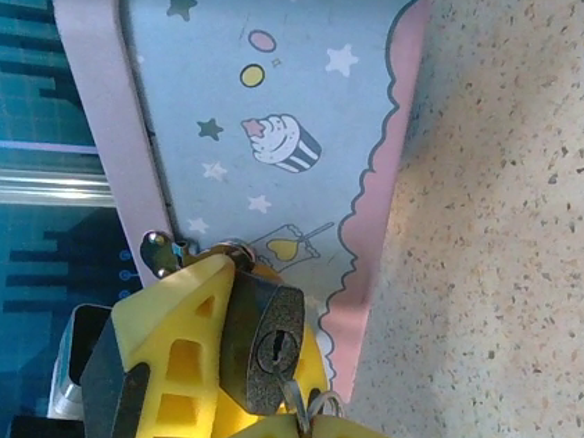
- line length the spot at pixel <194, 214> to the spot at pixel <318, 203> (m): 0.037
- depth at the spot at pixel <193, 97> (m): 0.128
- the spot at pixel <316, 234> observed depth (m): 0.145
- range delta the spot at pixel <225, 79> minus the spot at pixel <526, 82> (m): -0.072
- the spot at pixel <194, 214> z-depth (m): 0.153
